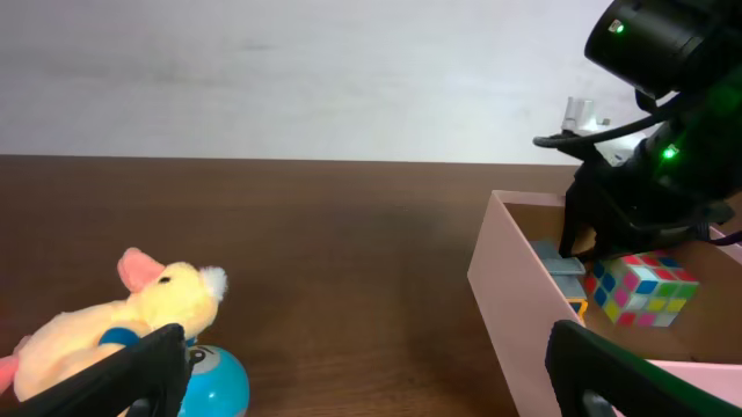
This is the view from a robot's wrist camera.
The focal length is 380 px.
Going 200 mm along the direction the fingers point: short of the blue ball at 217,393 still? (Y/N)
N.
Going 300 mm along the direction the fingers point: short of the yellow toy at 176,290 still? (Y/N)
N.
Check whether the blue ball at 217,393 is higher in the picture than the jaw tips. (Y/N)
N.
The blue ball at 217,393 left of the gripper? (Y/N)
Y.
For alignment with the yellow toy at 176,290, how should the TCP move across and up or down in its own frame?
Move 12.4 cm left and 7.8 cm down.
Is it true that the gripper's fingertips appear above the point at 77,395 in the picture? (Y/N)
Y.
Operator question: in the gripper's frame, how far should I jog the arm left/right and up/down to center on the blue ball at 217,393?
Move the gripper 8.5 cm left and 11.1 cm down.
